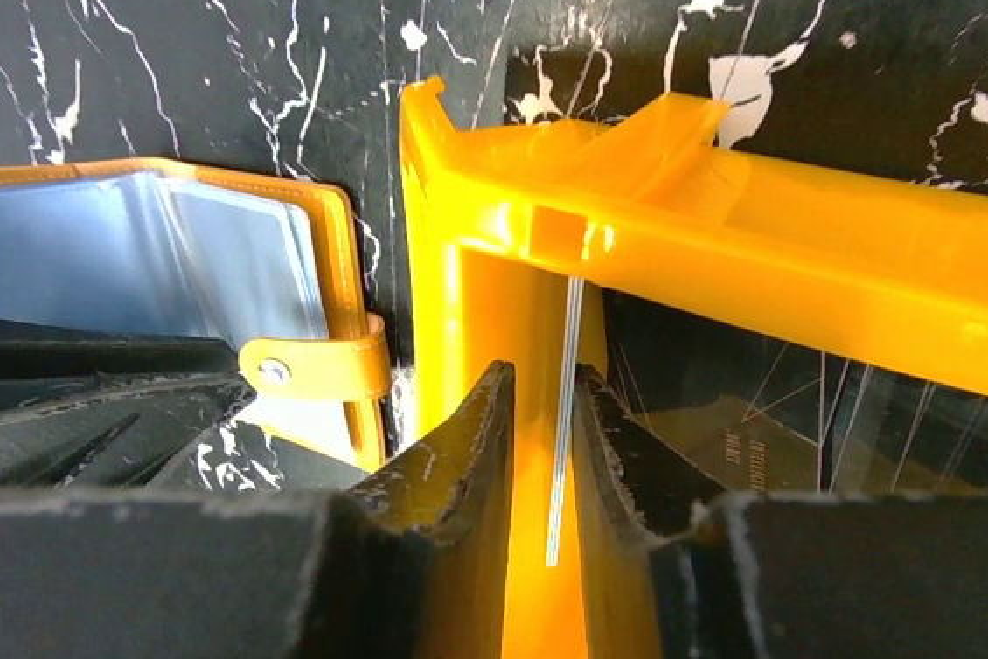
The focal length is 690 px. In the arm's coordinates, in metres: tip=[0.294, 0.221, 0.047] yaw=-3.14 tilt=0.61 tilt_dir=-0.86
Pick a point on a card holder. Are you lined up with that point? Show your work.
Card holder: pixel (161, 252)
Spot straight below the gripper: (591, 329)
Error right in the image: about -0.150 m
Error up in the image: about 0.000 m
Image right, in the arm's axes = (cos(yaw), sin(yaw)) = (cos(-3.14), sin(-3.14)) = (-1.000, -0.002)
Image up, in the arm's axes = (-sin(yaw), cos(yaw)) = (0.002, -1.000)
Move = error right * image right + error up * image up = -0.150 * (-1.000, -0.002) + 0.000 * (0.002, -1.000) = (0.150, 0.000) m
Target = tip + move = (0.294, 0.221) + (0.150, 0.000) = (0.444, 0.221) m
Length of the move = sqrt(0.150^2 + 0.000^2) = 0.150 m
Lined up (within 0.02 m)? 0.150 >= 0.02, so no
